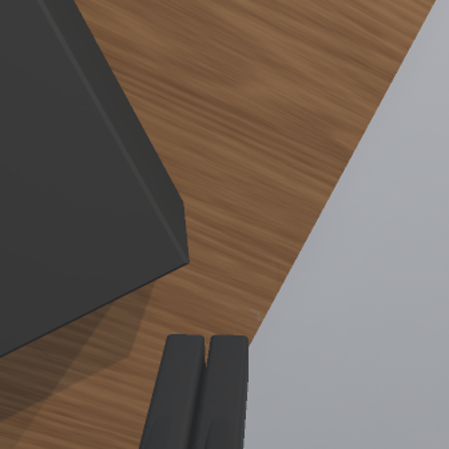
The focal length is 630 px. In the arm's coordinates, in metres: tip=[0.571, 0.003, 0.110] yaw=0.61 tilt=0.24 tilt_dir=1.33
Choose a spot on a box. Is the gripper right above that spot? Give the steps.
Box: pixel (2, 178)
Spot straight below the gripper: (187, 192)
Gap right in the image ≈ -0.036 m
Gap up in the image ≈ 0.017 m
Image right, in the arm's axes = (cos(yaw), sin(yaw)) = (cos(0.61), sin(0.61)) = (0.820, 0.573)
Image up, in the arm's axes = (-sin(yaw), cos(yaw)) = (-0.573, 0.820)
Move = gap right × image right + gap up × image up = -0.036 × (0.820, 0.573) + 0.017 × (-0.573, 0.820) = (-0.039, -0.007) m
Goal = tip + move = (0.571, 0.003) + (-0.039, -0.007) = (0.532, -0.004) m
Distance to move = √((-0.039)² + (-0.007)²) = 0.040 m
Lined up (within 0.02 m)? 0.040 ≥ 0.02, so no
